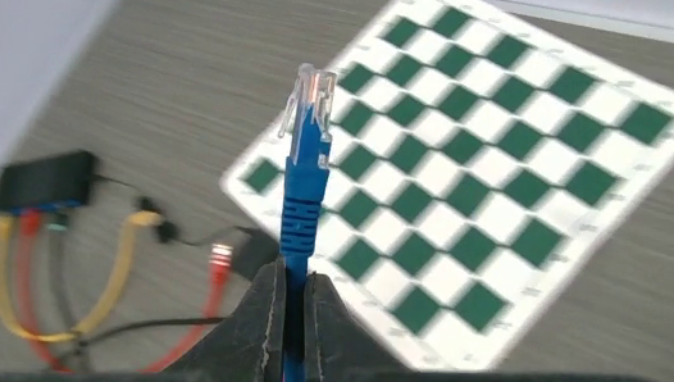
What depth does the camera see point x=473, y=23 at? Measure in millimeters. It's roughly 605 millimeters from the lens.
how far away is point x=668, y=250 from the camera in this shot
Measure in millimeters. Around 454 millimeters.
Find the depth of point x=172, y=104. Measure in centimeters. 68.7 centimeters.
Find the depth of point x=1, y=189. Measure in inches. The depth is 26.5 inches.
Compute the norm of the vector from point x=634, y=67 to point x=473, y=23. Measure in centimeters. Around 16.3 centimeters, point to point.
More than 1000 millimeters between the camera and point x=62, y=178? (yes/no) no
